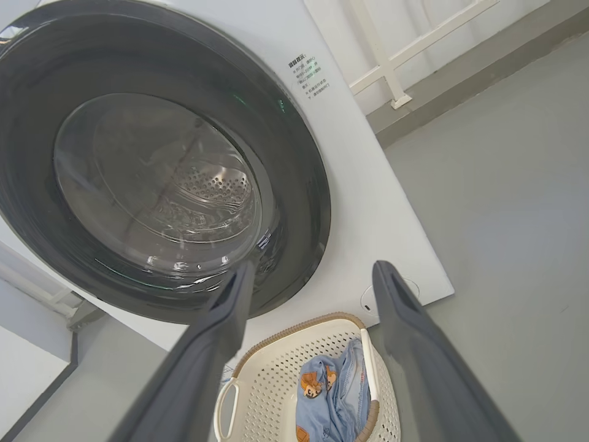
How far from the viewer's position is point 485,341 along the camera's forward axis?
45.7cm

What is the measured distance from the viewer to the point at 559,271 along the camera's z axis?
0.462 metres

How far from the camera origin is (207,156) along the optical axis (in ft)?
1.389

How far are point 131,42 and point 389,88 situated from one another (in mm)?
990

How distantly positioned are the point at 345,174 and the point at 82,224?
0.393 m

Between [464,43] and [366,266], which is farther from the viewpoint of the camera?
[464,43]

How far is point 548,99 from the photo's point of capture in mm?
780

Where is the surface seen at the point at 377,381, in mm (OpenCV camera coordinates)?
(104, 203, 378)

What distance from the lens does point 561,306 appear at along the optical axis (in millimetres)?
426

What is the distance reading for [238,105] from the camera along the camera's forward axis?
12.40 inches

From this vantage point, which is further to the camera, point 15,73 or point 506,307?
point 506,307

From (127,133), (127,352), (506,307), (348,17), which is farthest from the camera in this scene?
(127,352)

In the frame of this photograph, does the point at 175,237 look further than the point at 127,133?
Yes

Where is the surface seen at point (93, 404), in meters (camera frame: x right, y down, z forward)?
(-0.696, 0.637, 1.040)

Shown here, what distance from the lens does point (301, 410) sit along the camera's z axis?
455 mm

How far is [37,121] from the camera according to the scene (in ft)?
1.139

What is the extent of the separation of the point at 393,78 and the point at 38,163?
3.451ft

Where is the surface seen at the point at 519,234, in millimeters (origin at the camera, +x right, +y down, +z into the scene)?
(425, 25, 553)

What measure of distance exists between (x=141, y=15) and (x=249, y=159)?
171 millimetres

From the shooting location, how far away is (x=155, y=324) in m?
0.571

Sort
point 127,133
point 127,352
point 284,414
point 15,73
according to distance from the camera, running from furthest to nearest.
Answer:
1. point 127,352
2. point 284,414
3. point 127,133
4. point 15,73

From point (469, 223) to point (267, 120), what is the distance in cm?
53.1

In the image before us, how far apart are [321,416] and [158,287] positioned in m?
0.318
